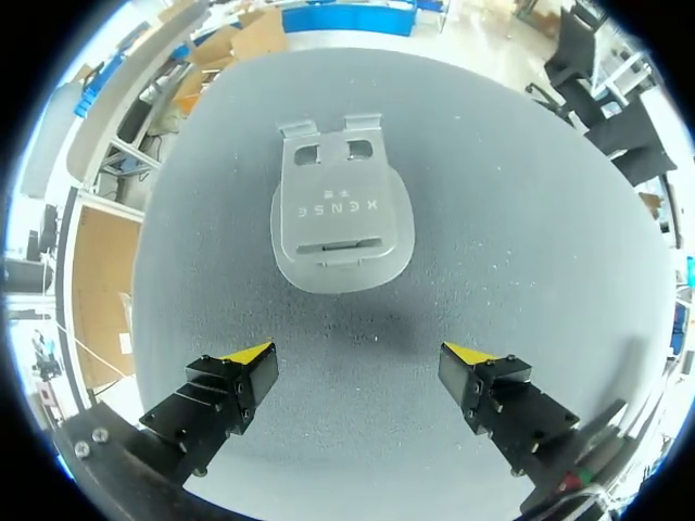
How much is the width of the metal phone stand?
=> 85 mm
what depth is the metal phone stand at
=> 112 mm
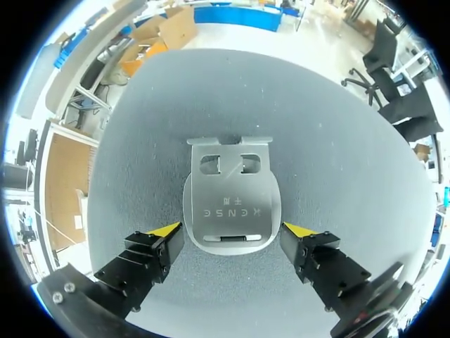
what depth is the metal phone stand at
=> 107 mm
